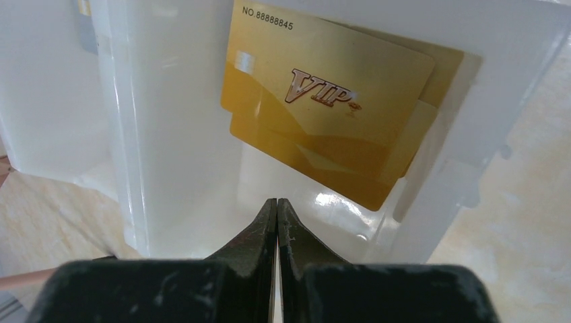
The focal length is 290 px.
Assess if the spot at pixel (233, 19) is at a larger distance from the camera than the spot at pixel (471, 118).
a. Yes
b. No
a
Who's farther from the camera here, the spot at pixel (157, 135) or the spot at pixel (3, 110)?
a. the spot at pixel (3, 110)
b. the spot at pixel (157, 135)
a
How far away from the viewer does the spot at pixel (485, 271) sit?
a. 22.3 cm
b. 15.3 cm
b
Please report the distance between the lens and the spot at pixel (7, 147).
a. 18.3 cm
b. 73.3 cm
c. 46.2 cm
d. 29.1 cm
a
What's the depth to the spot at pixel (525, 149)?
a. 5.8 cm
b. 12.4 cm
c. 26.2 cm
b
